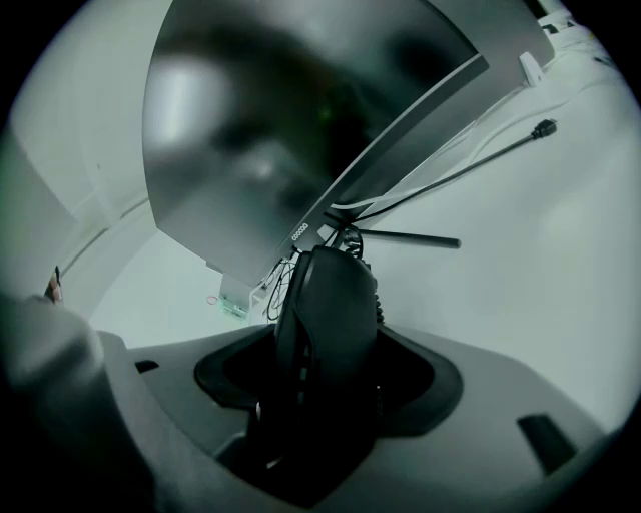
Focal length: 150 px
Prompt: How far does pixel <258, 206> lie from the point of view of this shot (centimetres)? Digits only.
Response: 21.6

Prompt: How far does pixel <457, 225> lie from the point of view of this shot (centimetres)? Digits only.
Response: 11.3

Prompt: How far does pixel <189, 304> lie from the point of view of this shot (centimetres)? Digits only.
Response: 139.7

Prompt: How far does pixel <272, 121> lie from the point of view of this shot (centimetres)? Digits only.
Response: 13.3

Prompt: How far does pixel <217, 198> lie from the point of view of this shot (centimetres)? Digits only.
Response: 21.8

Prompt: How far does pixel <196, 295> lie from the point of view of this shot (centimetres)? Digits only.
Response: 150.1

